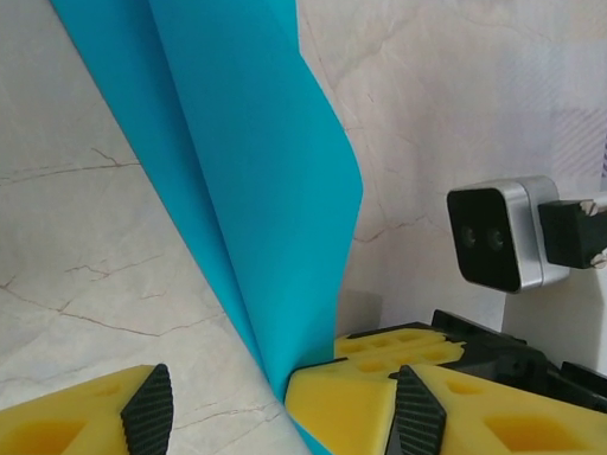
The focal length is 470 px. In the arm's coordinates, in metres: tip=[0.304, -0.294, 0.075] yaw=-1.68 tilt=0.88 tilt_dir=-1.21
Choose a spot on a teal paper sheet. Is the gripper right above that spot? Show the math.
Teal paper sheet: pixel (186, 45)
Spot straight below the gripper: (135, 326)
Offset right in the picture ≈ 0.008 m
Offset up in the picture ≈ 0.075 m
Picture right, in the arm's axes = (cos(yaw), sin(yaw)) = (cos(-1.68), sin(-1.68)) = (-0.109, -0.994)
Picture up, in the arm's axes = (-sin(yaw), cos(yaw)) = (0.994, -0.109)
Move = offset right × picture right + offset up × picture up = 0.008 × (-0.109, -0.994) + 0.075 × (0.994, -0.109) = (0.074, -0.016) m
New position = tip + move = (0.304, -0.294) + (0.074, -0.016) = (0.378, -0.310) m
Length of the move = √(0.074² + (-0.016)²) = 0.076 m
Lined up (within 0.02 m)? 0.076 ≥ 0.02, so no
